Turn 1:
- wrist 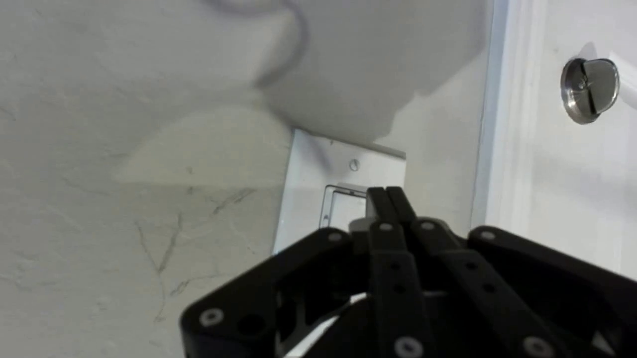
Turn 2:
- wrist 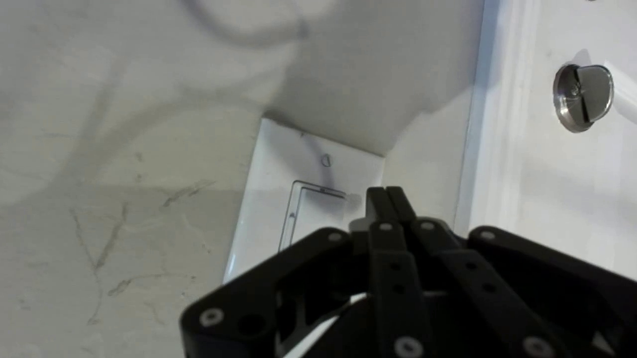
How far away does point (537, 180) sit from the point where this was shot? Roughly 30.7 centimetres
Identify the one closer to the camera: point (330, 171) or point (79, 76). Point (79, 76)
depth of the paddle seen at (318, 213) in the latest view Roughly 20.1 centimetres
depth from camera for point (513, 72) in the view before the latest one Roughly 28.6 centimetres
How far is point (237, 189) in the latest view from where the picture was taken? Roughly 18.5 centimetres
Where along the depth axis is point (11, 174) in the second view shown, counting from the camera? Roughly 14.5 centimetres
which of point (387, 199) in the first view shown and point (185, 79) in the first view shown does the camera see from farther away Point (185, 79) in the first view shown
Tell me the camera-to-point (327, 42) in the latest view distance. Roughly 21.4 centimetres
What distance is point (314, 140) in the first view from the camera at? Roughly 21.3 centimetres
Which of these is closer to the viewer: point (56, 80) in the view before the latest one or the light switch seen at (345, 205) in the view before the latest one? Point (56, 80) in the view before the latest one
